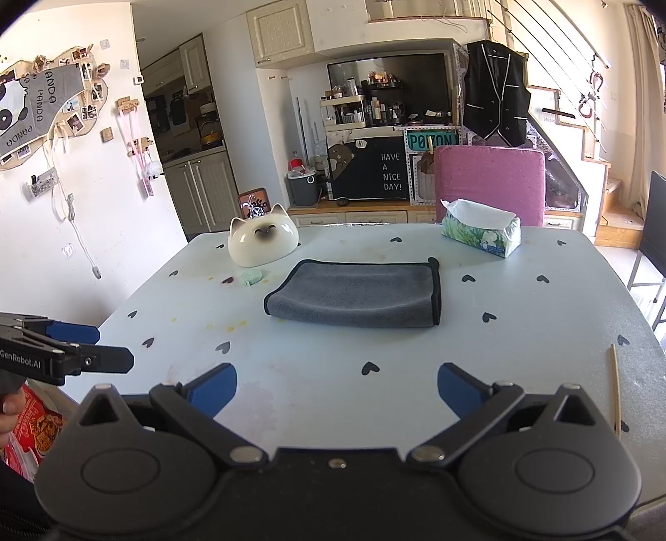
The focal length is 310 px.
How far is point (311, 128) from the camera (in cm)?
243.6
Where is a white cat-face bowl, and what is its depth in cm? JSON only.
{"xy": [257, 241], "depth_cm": 67.8}
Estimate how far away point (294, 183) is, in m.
2.369
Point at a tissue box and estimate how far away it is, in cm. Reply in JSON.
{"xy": [491, 229], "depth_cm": 56.9}
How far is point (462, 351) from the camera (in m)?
0.408
